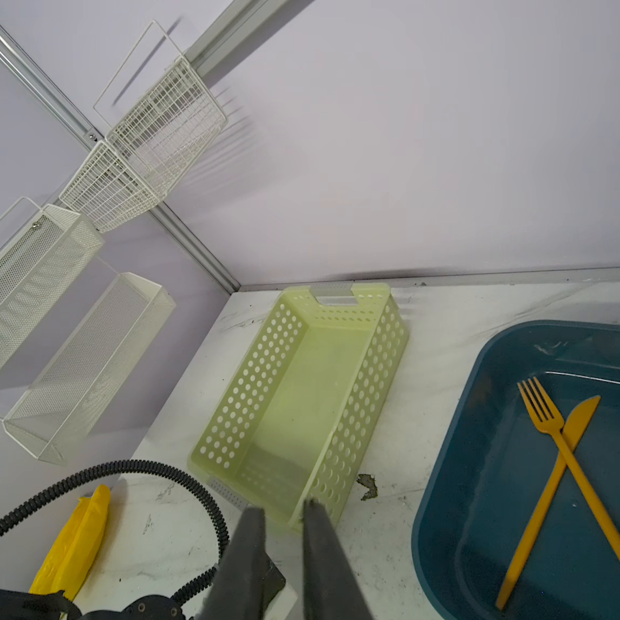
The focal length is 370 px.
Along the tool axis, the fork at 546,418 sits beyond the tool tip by 194 mm.
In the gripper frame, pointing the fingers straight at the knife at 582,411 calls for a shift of 271 mm right and 129 mm down.
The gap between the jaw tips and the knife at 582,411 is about 353 mm.
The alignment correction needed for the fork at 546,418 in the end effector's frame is 249 mm right and 143 mm down.
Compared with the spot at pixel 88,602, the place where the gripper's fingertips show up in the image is higher.
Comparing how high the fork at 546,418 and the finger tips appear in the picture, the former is higher.
